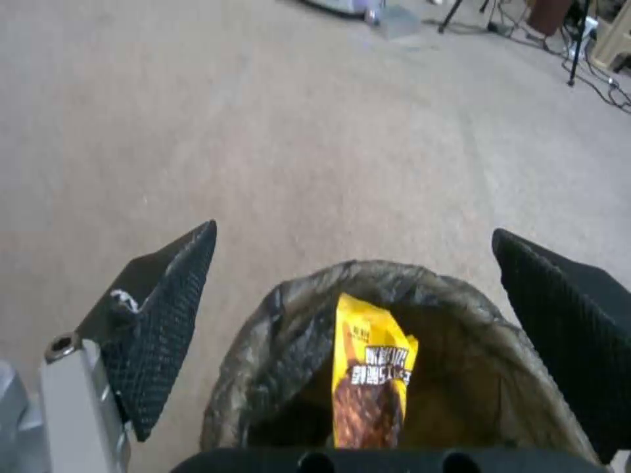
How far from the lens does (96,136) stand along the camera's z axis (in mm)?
597

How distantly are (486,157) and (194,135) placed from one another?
76.6 centimetres

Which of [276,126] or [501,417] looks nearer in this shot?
[501,417]

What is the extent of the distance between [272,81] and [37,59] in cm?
50.7

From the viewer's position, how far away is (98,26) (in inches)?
31.83

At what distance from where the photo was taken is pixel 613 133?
1.26 m

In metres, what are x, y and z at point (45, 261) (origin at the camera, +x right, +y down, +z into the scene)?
(-0.370, 0.022, 0.446)

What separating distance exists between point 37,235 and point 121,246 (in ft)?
0.37

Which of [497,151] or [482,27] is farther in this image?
[482,27]

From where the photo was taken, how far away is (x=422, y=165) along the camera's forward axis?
31.48 inches

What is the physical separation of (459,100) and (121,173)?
100.6cm

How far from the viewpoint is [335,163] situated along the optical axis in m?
0.72

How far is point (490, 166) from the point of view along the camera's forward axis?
87.9 centimetres

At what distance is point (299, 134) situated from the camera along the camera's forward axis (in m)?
0.75

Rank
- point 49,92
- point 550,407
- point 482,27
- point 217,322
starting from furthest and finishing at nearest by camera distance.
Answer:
point 482,27 > point 49,92 > point 217,322 > point 550,407

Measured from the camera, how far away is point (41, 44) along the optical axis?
2.350 feet

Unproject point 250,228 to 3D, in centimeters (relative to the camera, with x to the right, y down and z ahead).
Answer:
(-10.9, -1.5, 56.0)
